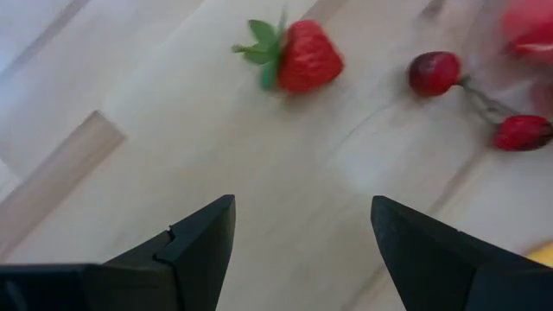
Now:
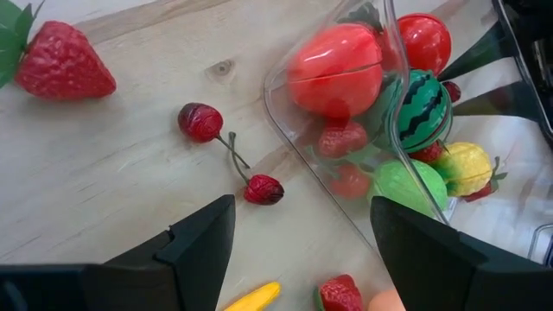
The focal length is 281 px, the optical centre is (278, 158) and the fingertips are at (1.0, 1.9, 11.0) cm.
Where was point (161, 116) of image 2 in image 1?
[387, 79]
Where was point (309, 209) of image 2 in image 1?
out of view
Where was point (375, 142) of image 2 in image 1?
out of view
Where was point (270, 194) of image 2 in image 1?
[538, 137]
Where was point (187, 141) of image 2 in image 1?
[419, 98]
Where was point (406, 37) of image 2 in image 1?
out of view
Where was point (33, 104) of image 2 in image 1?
[289, 100]
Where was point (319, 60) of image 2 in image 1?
out of view
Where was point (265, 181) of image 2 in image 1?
[527, 123]
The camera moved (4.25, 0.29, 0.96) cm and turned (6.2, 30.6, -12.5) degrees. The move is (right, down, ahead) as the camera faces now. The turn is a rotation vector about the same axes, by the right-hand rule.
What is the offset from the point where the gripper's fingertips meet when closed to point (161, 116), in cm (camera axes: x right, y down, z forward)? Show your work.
Same point in image 1: (387, 79)
Lens distortion: small
Corrected for the turn = (387, 79) rotated by (-6.2, -30.6, 12.5) degrees = (242, 123)
Shift in x = 242 - 161 = 81 px
Pixels from centre = 242 - 278 = -36 px
Depth = (focal length * move right - pixels from centre * move ahead) / shift = (281 * 4.25 - (-36) * 0.96) / 81 = (1194.25 - (-34.56)) / 81 = 1228.81 / 81 = 15.2 cm
Right of the camera = (x - centre x) * depth / focal length = (161 - 278) * 15.2 / 281 = -6.3 cm
Down from the camera = (y - centre y) * depth / focal length = (116 - 158) * 15.2 / 281 = -2.3 cm
From the fingertips = (right, down, depth) - fingertips = (-6.3, -2.3, 15.2) - (1.0, 1.9, 11.0) = (-7.3, -4.2, 4.2) cm
Between the fingers? no
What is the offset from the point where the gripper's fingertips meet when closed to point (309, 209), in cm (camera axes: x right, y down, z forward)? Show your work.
Same point in image 1: out of view, so can't triangulate
Depth: about 19.8 cm
Right of the camera = (x - centre x) * depth / focal length = (309 - 278) * 19.8 / 281 = 2.2 cm
Down from the camera = (y - centre y) * depth / focal length = (209 - 158) * 19.8 / 281 = 3.6 cm
From the fingertips = (right, down, depth) - fingertips = (2.2, 3.6, 19.8) - (1.0, 1.9, 11.0) = (1.2, 1.7, 8.8) cm
Between the fingers? no
